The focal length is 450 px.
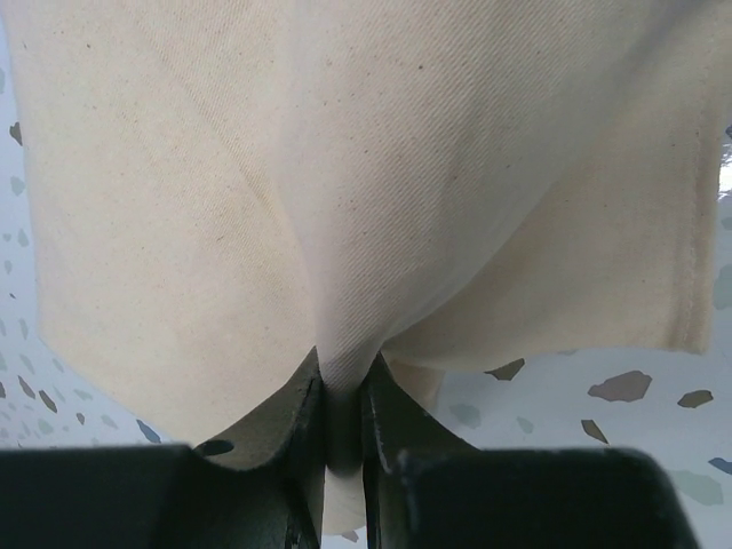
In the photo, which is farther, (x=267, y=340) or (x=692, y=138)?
(x=267, y=340)

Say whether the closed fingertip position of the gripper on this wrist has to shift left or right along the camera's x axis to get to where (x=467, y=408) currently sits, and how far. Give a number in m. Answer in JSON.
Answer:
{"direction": "right", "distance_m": 0.048}

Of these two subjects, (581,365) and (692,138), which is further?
(581,365)

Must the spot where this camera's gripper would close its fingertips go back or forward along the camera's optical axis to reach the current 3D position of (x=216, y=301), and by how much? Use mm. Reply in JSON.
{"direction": "forward", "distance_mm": 21}

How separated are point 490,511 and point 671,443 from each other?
0.17 meters

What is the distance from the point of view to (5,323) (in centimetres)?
31.4

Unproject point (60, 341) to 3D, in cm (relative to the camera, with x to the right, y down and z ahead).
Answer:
(-14.9, 3.0, 20.9)

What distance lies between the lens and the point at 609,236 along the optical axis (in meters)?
0.14

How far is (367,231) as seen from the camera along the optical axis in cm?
10.2

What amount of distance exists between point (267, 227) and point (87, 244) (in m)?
0.08

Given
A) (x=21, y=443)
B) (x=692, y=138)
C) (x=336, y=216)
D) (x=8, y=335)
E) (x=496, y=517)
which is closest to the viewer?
(x=496, y=517)

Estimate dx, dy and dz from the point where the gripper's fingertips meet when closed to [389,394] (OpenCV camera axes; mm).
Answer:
(12, 2, -47)

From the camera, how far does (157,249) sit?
16.7 centimetres

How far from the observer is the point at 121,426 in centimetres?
30.1

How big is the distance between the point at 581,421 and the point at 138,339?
0.606 ft

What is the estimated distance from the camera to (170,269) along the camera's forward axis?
0.555ft

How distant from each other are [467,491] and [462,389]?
16.0cm

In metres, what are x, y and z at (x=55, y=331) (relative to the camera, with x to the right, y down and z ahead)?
(-0.150, 0.025, 0.208)

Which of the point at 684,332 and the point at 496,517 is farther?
the point at 684,332

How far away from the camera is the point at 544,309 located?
6.13 inches

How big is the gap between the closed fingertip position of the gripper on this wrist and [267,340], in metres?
0.04

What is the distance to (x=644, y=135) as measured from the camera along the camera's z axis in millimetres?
127

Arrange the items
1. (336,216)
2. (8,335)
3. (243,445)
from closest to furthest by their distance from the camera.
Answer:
(243,445) < (336,216) < (8,335)

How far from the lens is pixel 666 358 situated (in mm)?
151

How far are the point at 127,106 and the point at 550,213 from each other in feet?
0.47

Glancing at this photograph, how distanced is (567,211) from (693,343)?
0.201 ft

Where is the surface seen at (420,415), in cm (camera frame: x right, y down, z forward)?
(0.9, 2.7, 8.9)
